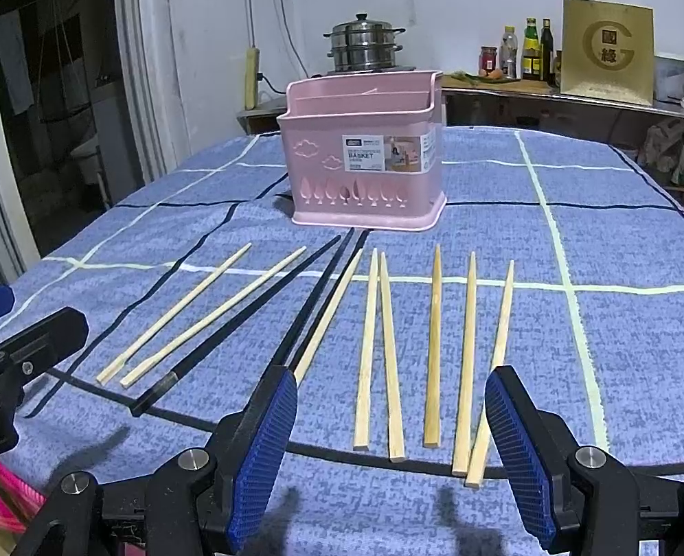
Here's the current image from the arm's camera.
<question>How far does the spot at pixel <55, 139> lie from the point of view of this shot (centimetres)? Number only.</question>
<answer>277.8</answer>
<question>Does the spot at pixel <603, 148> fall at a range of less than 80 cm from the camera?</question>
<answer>yes</answer>
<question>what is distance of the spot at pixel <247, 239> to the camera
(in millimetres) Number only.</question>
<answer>402</answer>
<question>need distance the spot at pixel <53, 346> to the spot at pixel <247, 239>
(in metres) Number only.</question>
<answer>0.272</answer>
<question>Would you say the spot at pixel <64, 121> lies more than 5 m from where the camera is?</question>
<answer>no</answer>
